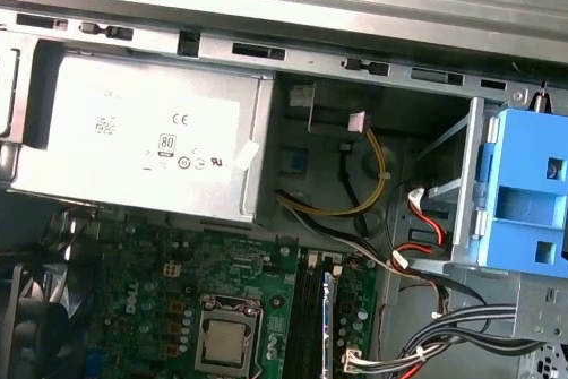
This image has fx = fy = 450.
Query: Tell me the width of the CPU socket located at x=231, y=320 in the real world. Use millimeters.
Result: 50 mm
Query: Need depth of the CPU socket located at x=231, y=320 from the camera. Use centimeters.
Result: 37.2 cm
